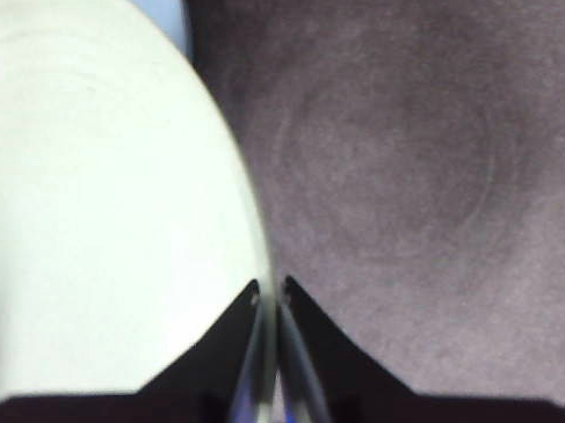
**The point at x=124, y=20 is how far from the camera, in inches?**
5.7 in.

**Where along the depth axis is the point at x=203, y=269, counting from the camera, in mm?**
158 mm, roughly.

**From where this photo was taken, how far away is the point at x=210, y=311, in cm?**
Roughly 15.7 cm from the viewpoint.

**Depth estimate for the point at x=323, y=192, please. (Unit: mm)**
Its depth is about 266 mm.

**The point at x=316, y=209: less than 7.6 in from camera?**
Nope.

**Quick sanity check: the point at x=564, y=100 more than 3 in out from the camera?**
Yep.

